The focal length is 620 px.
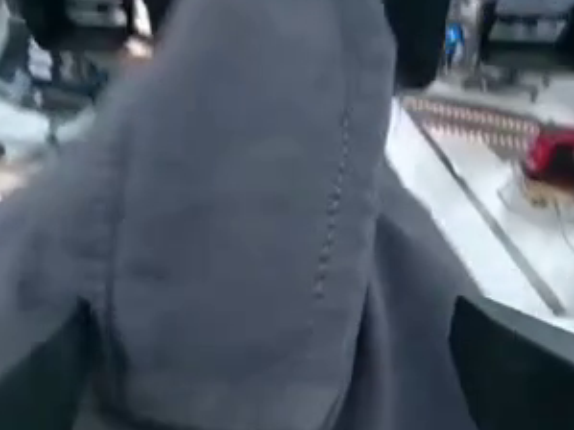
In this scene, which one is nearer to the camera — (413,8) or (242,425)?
(242,425)

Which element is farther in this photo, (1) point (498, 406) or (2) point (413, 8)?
(2) point (413, 8)

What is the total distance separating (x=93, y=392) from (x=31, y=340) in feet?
0.077

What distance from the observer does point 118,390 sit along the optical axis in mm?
99

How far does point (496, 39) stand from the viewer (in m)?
0.205

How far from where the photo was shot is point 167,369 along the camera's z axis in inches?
3.82

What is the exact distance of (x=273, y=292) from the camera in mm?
98

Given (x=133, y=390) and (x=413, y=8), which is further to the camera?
(x=413, y=8)

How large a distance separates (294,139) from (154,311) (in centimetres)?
3.6

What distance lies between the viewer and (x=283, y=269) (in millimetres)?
99

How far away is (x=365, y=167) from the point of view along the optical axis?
3.97 inches

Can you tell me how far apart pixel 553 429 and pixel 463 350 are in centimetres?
2.3

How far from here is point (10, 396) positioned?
2.82 inches

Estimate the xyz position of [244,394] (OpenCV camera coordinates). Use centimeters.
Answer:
(-0.7, 2.9, 9.9)

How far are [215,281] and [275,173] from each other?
0.020 m

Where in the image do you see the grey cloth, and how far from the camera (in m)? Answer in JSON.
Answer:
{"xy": [254, 187], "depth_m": 0.099}

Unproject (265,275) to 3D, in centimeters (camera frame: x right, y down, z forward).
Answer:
(-0.4, 1.0, 9.8)

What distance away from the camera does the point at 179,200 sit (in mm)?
97
